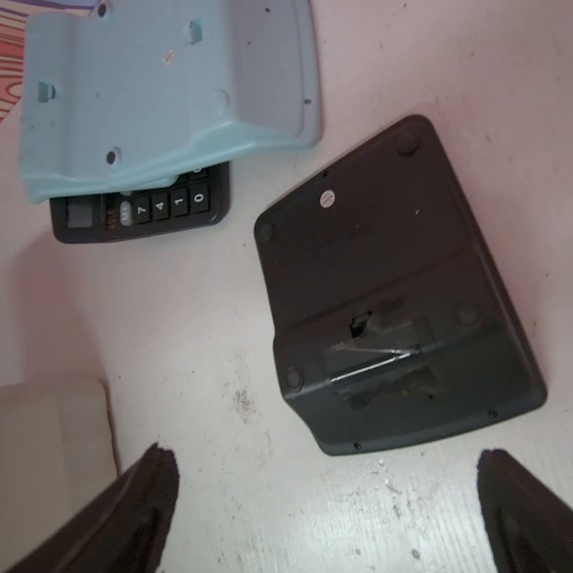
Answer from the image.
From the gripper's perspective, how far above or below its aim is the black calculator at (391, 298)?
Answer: up 17 mm
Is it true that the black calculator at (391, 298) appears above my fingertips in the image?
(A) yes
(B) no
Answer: (A)
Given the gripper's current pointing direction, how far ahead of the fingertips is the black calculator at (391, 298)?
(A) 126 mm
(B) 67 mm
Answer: (B)
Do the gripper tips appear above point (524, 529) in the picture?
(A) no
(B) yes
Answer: (B)
